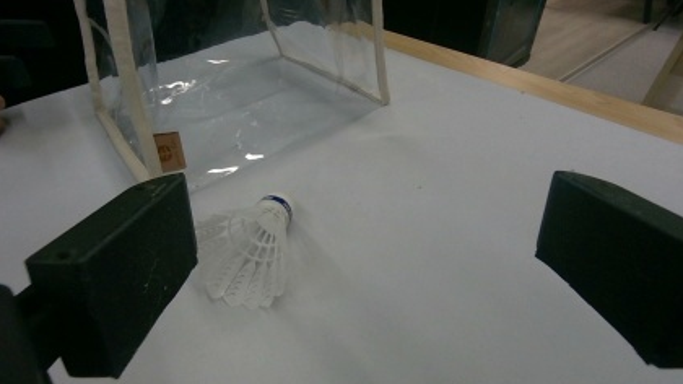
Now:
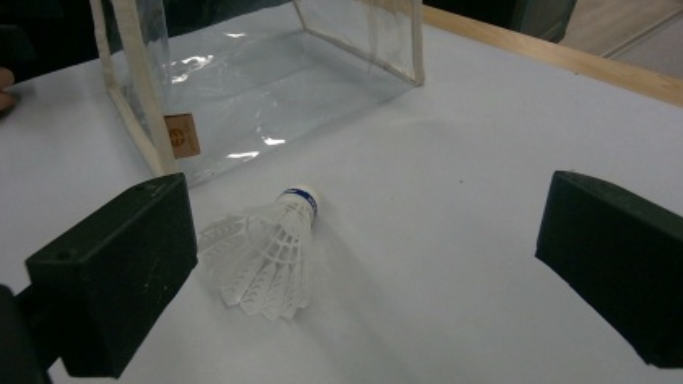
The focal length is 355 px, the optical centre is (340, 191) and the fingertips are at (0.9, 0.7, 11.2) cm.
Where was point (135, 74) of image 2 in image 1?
[128, 97]
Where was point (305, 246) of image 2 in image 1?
[281, 244]
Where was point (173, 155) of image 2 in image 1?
[161, 169]
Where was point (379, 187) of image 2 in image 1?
[348, 195]
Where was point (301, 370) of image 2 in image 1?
[278, 349]
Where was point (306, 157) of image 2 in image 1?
[282, 170]
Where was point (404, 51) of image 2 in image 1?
[369, 73]
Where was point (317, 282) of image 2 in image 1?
[292, 275]
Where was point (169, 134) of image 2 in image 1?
[158, 150]
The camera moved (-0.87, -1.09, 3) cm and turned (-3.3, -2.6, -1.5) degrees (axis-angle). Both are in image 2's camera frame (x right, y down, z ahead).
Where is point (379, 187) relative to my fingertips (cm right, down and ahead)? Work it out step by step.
Match in image 1: (348, 195)
Lens distortion: small
Corrected for the turn = (348, 195) rotated by (3.3, 2.6, 1.5) degrees = (364, 175)
Parallax in x = 364 - 379 = -15 px
Pixels from centre = 364 - 340 = 24 px
Depth = (focal length × move right - pixels from centre × move ahead) / parallax = (355 × (-0.87) - 24 × 3) / (-15) = (-308.85 - 72) / (-15) = -380.85 / (-15) = 25.4 cm
Right of the camera = (x - centre x) × depth / focal length = (379 - 340) × 25.4 / 355 = 2.8 cm
Down from the camera = (y - centre y) × depth / focal length = (187 - 191) × 25.4 / 355 = -0.3 cm
From the fingertips = (right, down, depth) - fingertips = (2.8, -0.3, 25.4) - (0.9, 0.7, 11.2) = (1.9, -1.0, 14.2) cm
Between the fingers? no
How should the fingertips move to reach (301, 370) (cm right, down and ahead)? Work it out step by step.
Match in image 1: (278, 349)
Lens distortion: small
Corrected for the turn = (278, 349) rotated by (3.3, 2.6, 1.5) degrees = (292, 323)
Parallax in y = 323 - 370 = -47 px
Pixels from centre = 323 - 191 = 132 px
Depth = (focal length × move down - pixels from centre × move ahead) / parallax = (355 × (-1.09) - 132 × 3) / (-47) = (-386.95 - 396) / (-47) = -782.95 / (-47) = 16.7 cm
Right of the camera = (x - centre x) × depth / focal length = (301 - 340) × 16.7 / 355 = -1.8 cm
Down from the camera = (y - centre y) × depth / focal length = (370 - 191) × 16.7 / 355 = 8.4 cm
From the fingertips = (right, down, depth) - fingertips = (-1.8, 8.4, 16.7) - (0.9, 0.7, 11.2) = (-2.7, 7.7, 5.5) cm
Between the fingers? no
